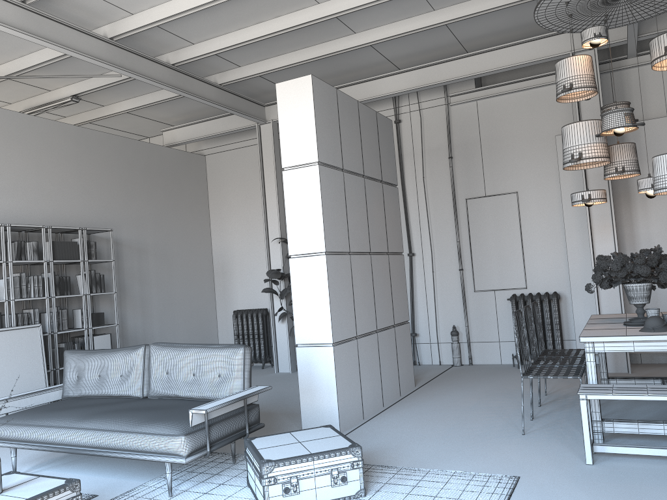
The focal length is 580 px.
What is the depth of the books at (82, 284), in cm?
738.3
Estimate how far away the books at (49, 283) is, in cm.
702.4
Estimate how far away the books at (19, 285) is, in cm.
663.5
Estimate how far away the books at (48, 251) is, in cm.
693.8
